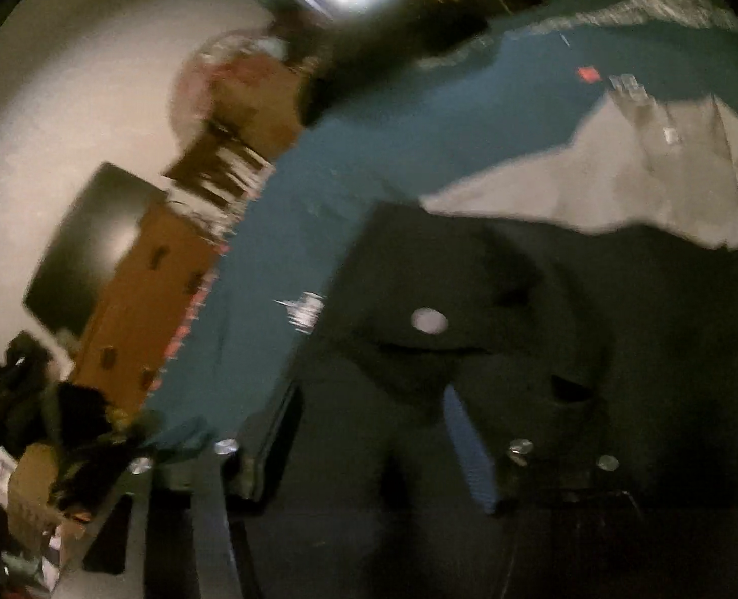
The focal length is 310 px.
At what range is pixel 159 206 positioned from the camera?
1111mm

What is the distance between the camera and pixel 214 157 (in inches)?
53.93

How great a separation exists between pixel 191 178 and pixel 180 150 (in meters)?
0.25

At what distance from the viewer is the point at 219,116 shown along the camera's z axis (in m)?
1.29

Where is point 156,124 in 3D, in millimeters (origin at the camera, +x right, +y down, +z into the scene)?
(-1234, -1019, 1269)

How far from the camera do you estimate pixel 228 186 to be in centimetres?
143.4

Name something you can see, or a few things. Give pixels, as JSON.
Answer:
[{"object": "dark garment", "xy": [551, 375]}, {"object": "dark cloth", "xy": [551, 325]}]

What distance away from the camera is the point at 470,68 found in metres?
0.26

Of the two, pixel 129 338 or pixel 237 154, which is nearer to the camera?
pixel 129 338

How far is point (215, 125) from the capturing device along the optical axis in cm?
133.3

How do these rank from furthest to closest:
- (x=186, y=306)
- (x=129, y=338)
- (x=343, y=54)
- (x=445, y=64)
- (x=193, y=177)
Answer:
(x=193, y=177), (x=186, y=306), (x=129, y=338), (x=343, y=54), (x=445, y=64)

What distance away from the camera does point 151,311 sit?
949mm

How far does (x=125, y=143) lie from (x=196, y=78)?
542mm

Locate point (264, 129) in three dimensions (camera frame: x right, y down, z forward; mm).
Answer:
(-513, -842, 1306)

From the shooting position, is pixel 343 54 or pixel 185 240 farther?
pixel 185 240

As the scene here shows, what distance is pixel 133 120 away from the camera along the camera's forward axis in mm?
1174

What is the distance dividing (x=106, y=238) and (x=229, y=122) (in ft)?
2.77

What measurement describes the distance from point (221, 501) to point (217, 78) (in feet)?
5.93
